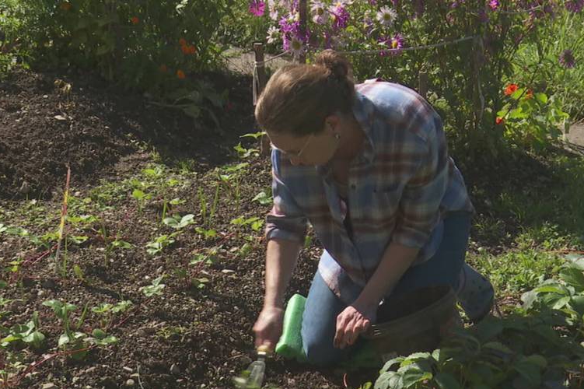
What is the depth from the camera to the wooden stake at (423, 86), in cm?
447.3
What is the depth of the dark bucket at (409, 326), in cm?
316.6
